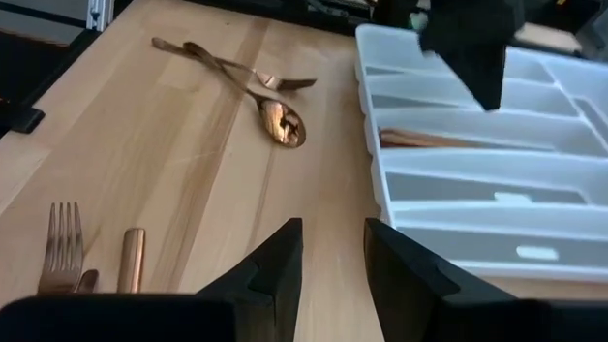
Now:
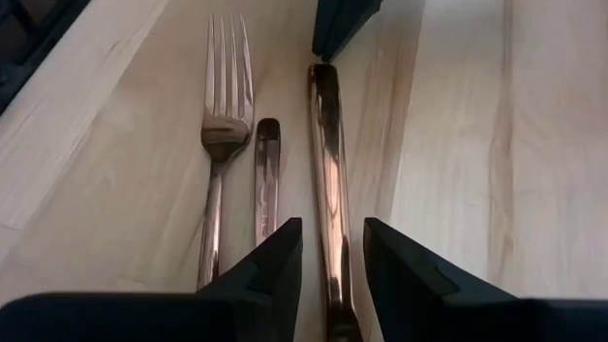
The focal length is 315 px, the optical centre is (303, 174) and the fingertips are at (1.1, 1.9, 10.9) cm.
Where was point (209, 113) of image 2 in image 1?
[48, 269]
